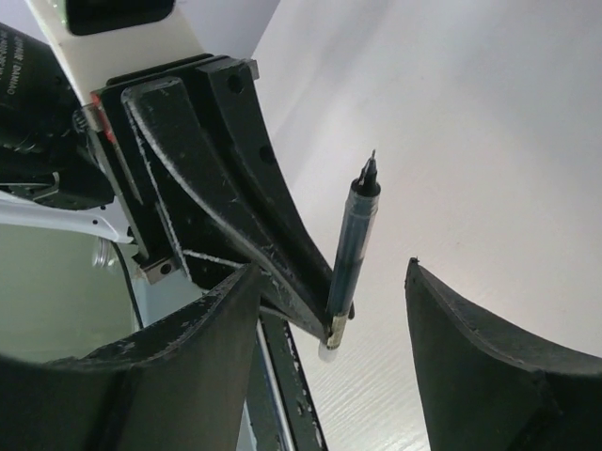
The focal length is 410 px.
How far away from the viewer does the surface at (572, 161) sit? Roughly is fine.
9 inches

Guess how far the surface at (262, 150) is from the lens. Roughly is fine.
7 inches

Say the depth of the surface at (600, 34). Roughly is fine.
9 inches

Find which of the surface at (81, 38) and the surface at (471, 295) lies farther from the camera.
the surface at (471, 295)

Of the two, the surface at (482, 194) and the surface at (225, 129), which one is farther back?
the surface at (482, 194)

